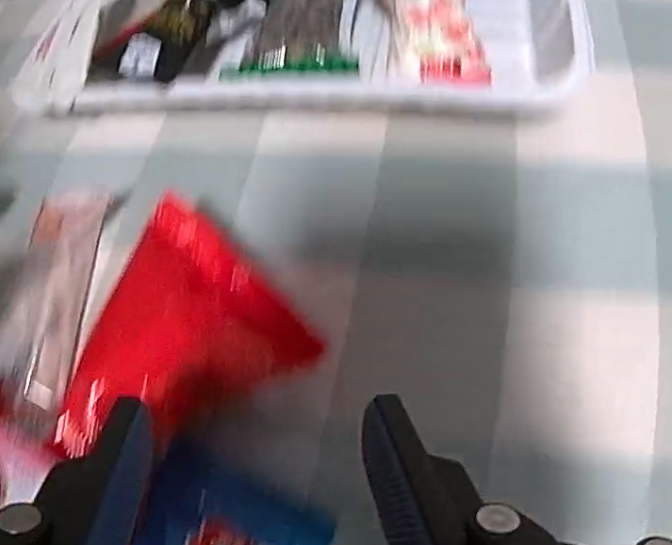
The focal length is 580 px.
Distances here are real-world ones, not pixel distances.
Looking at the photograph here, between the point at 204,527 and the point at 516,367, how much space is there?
111 mm

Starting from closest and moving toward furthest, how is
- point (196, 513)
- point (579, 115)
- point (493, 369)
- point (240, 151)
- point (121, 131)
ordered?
point (196, 513), point (493, 369), point (579, 115), point (240, 151), point (121, 131)

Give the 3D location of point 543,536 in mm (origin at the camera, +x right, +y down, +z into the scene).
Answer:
(31, 38, 74)

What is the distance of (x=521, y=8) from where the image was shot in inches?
9.97

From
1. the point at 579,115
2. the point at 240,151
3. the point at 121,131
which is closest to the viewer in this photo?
the point at 579,115

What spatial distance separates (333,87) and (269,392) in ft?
0.384

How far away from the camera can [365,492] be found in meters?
0.176

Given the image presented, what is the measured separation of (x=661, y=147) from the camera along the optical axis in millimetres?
207

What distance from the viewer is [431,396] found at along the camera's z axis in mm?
186

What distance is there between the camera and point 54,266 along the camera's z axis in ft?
0.723

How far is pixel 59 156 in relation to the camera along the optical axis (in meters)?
0.274

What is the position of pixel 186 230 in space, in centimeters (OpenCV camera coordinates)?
(-5.2, -1.5, 19.6)

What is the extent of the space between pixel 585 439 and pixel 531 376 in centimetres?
2.8

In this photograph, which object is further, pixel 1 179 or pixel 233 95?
pixel 1 179

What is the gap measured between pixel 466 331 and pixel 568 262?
0.151 ft

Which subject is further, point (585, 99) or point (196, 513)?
point (585, 99)

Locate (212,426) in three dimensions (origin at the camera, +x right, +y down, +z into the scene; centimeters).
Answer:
(-4.3, 5.5, 19.6)

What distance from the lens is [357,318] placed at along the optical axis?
203mm

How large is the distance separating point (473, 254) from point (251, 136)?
11.3 cm

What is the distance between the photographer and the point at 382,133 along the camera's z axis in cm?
23.7

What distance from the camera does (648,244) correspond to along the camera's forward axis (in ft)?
0.628

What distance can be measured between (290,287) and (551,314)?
95 millimetres

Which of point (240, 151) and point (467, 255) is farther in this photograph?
point (240, 151)
